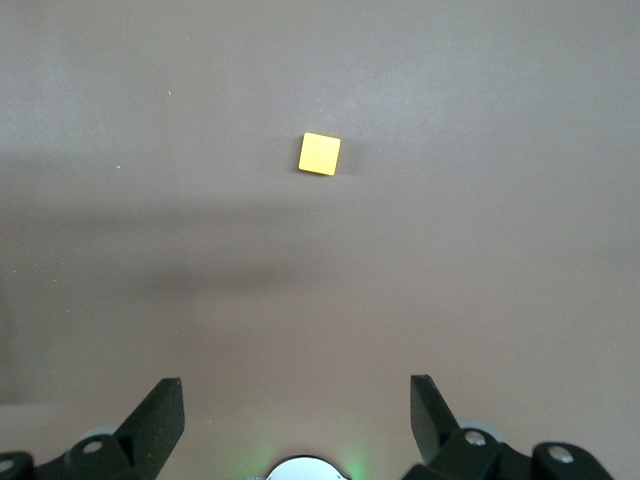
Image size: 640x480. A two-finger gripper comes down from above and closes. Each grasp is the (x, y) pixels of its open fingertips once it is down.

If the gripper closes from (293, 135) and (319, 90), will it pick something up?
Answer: No

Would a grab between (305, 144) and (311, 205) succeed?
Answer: No

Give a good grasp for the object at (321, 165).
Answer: [[295, 149], [343, 158]]

